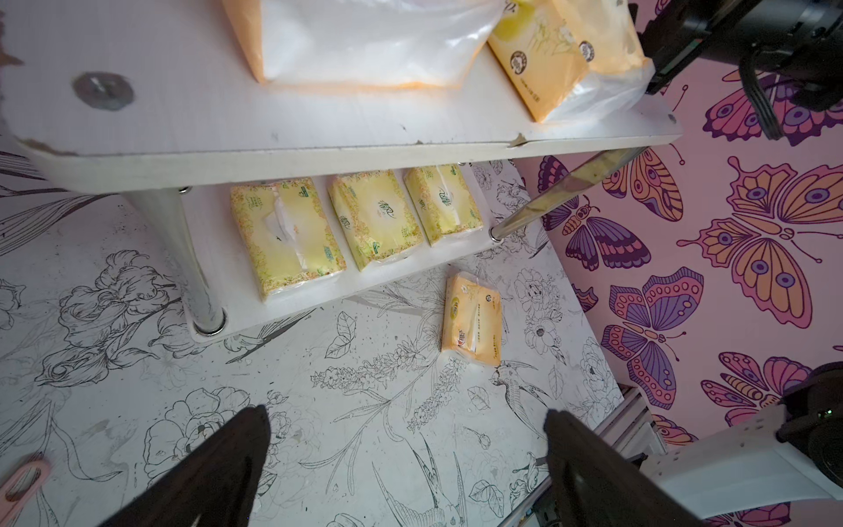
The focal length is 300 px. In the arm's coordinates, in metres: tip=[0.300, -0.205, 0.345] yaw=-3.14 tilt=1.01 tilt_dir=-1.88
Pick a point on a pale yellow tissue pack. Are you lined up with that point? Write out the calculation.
Pale yellow tissue pack: at (279, 216)
Spot straight below the gripper: (287, 420)
Error right in the picture ≈ -0.055 m
Error up in the picture ≈ 0.191 m
Picture right, in the arm's axes = (cos(yaw), sin(yaw)) = (cos(-3.14), sin(-3.14)) = (-1.000, -0.002)
Picture up, in the arm's axes = (-sin(yaw), cos(yaw)) = (0.002, -1.000)
Move = error right × picture right + error up × picture up = -0.055 × (-1.000, -0.002) + 0.191 × (0.002, -1.000) = (0.055, -0.191) m
Goal = tip + move = (0.300, -0.205) + (0.055, -0.191) = (0.355, -0.396) m
Length of the move = √(0.055² + (-0.191)²) = 0.199 m
Lined up (within 0.02 m)? 0.199 ≥ 0.02, so no
